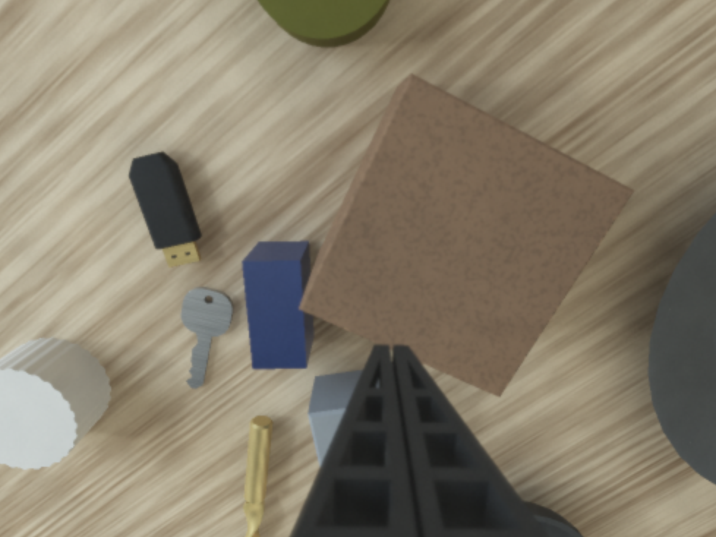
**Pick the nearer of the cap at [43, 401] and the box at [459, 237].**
The box

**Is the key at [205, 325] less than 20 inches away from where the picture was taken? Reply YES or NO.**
YES

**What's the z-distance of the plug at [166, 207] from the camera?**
7.8 inches

